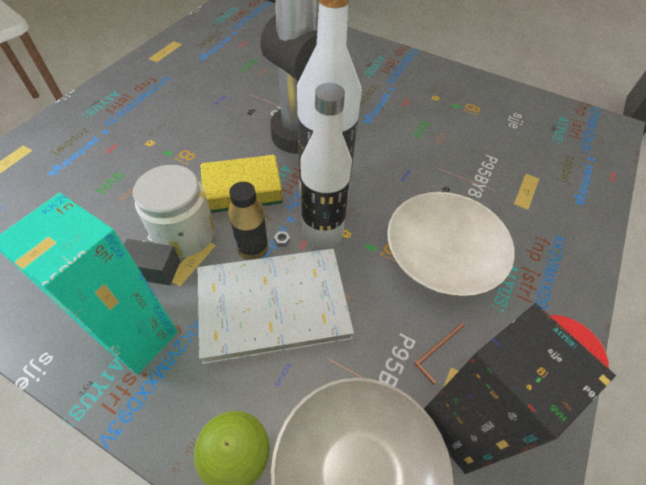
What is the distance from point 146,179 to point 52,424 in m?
0.901

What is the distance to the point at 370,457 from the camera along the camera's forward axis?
0.435 metres

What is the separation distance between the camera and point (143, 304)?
0.422 meters

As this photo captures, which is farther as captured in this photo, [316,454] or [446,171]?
[446,171]

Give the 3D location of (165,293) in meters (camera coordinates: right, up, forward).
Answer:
(-0.203, -0.066, 0.540)

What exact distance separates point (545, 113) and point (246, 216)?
0.609 metres

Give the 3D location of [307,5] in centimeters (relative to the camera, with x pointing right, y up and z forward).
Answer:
(-2.0, 29.4, 52.0)

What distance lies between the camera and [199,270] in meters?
0.540

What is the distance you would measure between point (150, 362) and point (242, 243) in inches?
6.95

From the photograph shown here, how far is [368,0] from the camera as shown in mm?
2377

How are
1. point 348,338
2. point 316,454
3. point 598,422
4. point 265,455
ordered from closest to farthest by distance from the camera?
1. point 265,455
2. point 316,454
3. point 348,338
4. point 598,422

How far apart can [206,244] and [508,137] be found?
1.782 feet

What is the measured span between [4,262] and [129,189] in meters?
0.186

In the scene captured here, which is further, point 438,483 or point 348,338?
point 348,338

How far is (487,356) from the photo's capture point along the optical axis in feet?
0.998

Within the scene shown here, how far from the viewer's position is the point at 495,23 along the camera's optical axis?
7.459 ft

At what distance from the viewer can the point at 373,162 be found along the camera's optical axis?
2.256 ft

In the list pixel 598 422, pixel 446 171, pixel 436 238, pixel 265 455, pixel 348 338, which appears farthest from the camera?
pixel 598 422

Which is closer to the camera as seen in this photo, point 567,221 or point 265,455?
point 265,455

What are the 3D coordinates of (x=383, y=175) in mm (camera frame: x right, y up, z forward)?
(96, 108, 673)

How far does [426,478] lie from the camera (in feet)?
1.363

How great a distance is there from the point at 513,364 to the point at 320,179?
27.5 cm

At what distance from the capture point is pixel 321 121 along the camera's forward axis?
0.430m
